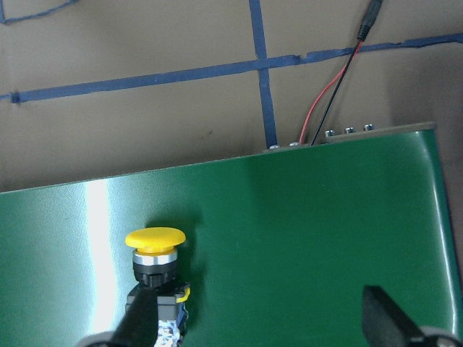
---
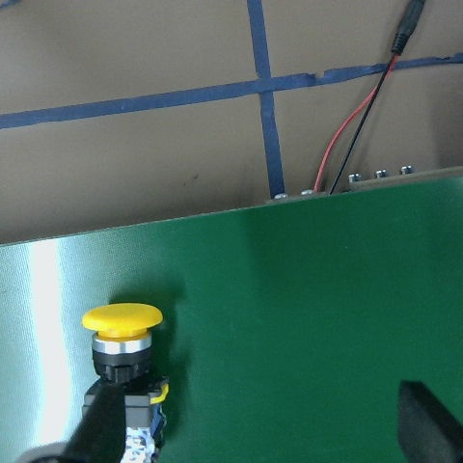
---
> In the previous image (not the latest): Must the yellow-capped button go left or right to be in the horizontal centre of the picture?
right
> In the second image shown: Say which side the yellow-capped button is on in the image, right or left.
left
